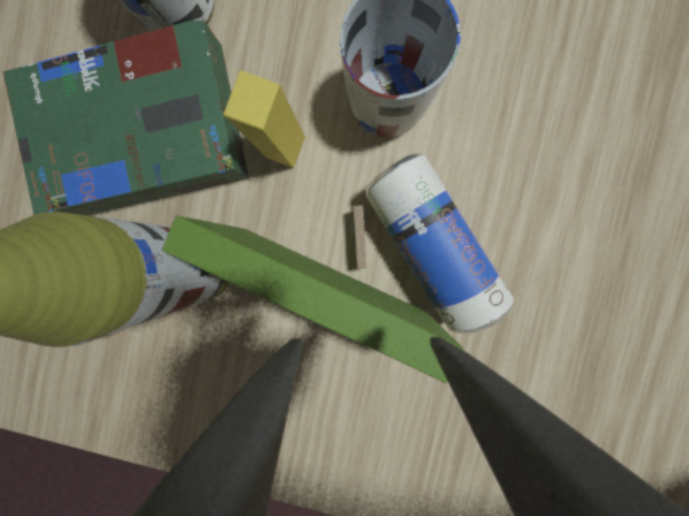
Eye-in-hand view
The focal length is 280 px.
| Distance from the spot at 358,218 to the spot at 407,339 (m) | 0.11 |
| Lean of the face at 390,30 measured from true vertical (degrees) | 4 |
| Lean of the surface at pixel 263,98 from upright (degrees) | 90 |
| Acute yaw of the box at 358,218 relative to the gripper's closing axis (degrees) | 86 |
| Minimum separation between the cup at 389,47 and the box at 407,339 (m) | 0.12 |
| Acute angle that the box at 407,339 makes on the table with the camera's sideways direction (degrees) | 24 |
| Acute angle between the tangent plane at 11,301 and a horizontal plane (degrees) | 59 |
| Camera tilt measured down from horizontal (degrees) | 86 |
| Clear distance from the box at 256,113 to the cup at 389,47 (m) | 0.04 |
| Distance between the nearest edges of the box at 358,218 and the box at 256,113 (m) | 0.07 |
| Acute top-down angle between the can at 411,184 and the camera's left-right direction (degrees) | 58 |
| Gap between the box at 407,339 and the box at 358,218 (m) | 0.01 |
